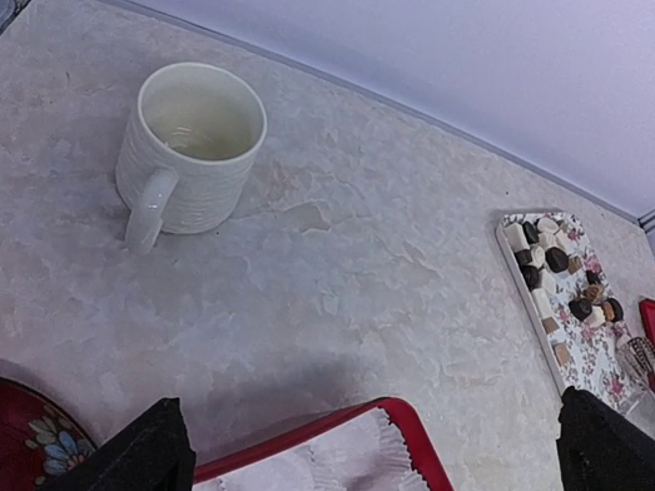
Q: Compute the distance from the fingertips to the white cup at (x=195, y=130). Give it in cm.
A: 28.7cm
